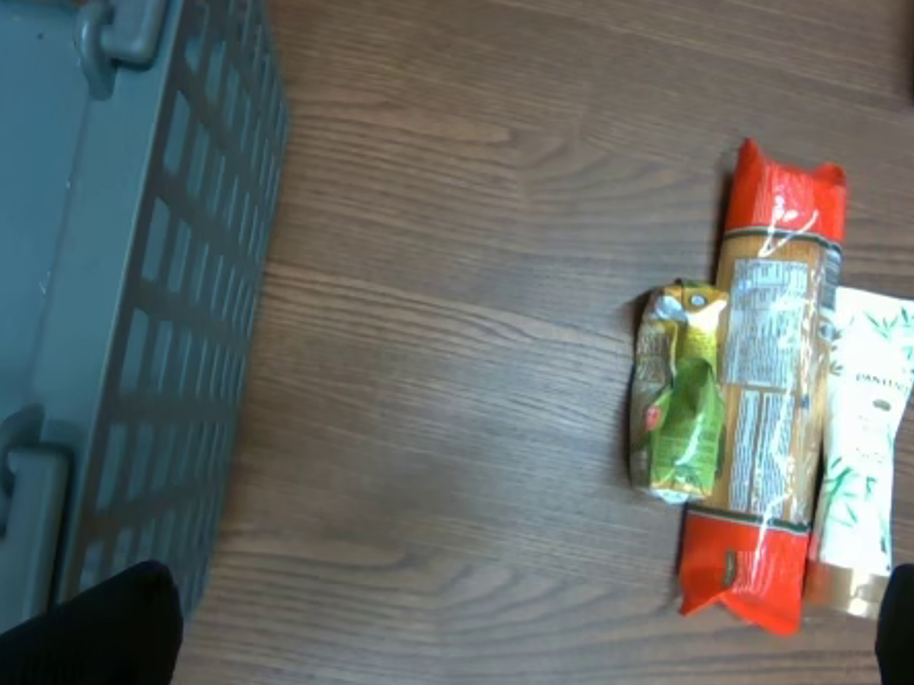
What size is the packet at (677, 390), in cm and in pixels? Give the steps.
Real size ≈ 12.8 cm
Opposite edges: (675, 503), (679, 282)
Apparent size = √((679 - 675)² + (503 - 282)²) = 221 px
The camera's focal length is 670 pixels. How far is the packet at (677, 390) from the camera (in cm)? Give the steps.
Distance from the camera = focal length · real size / apparent size = 670 · 12.8 / 221 = 38.8 cm
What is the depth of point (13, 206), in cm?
39.3
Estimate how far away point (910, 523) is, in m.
0.46
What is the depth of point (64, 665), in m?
0.07
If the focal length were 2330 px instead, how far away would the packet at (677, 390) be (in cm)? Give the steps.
Distance from the camera = focal length · real size / apparent size = 2330 · 12.8 / 221 = 135.0 cm
